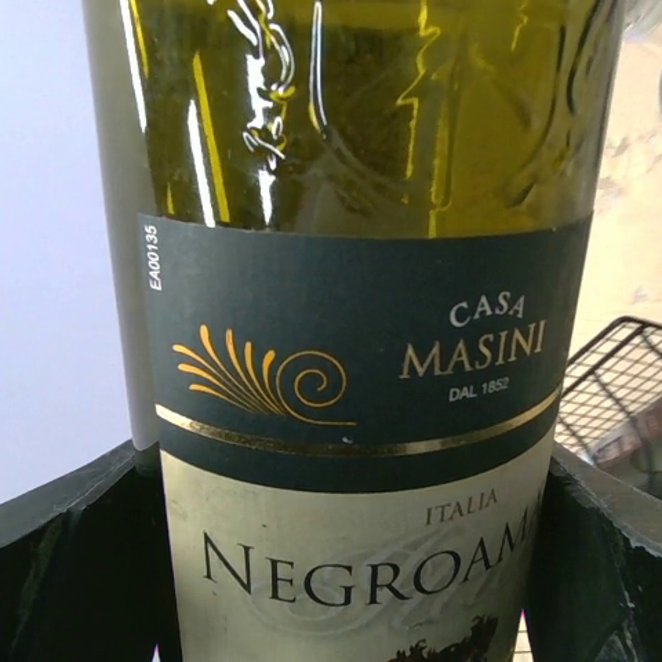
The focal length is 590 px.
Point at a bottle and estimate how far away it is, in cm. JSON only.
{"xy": [353, 141], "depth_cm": 6.4}
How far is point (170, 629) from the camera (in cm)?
9.9
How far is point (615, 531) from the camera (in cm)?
8.2
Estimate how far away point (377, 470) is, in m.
0.075
